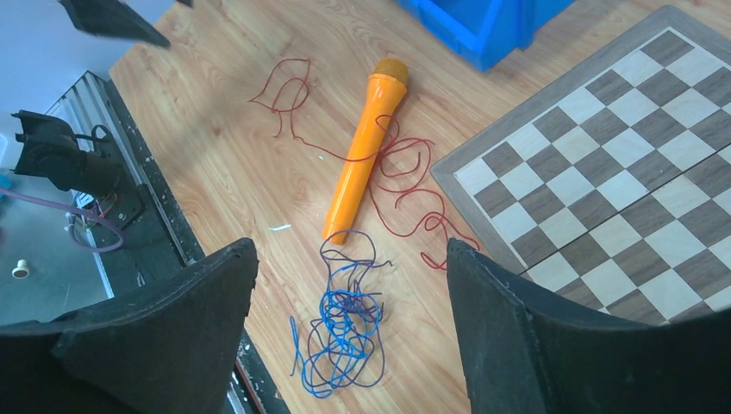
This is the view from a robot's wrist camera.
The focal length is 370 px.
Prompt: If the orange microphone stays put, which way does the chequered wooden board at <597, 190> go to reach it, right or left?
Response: left

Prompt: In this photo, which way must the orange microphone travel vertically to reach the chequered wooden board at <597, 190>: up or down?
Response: down

